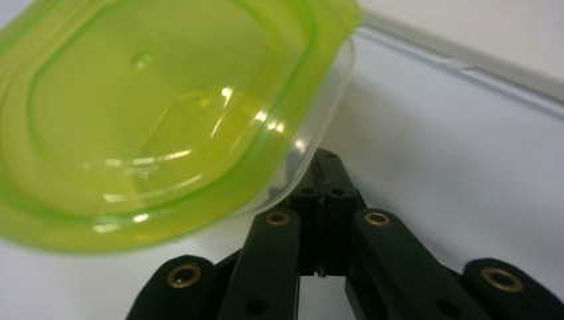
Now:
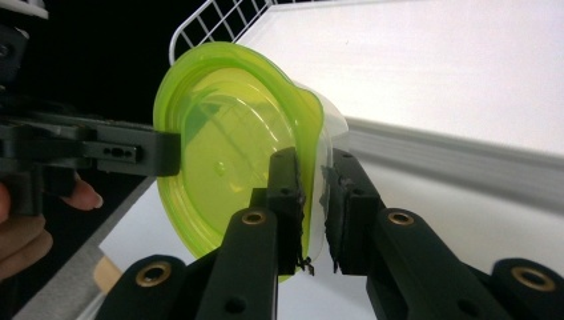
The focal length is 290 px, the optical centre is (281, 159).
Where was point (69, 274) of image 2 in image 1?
out of view
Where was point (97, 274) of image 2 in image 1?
out of view
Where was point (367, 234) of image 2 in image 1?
on the gripper
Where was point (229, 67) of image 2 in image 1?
out of view
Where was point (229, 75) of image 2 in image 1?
out of view
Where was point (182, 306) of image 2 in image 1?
on the gripper
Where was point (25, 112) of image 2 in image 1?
out of view
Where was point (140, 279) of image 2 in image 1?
on the gripper
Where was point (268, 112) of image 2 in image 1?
moved
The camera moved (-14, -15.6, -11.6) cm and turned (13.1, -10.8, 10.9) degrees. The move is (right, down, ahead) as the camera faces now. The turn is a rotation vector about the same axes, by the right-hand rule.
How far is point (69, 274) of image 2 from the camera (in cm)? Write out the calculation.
In image 1: out of view, so can't triangulate
Depth ≈ 136.4 cm
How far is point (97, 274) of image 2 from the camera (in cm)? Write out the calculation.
In image 1: out of view, so can't triangulate
Depth ≈ 50.1 cm
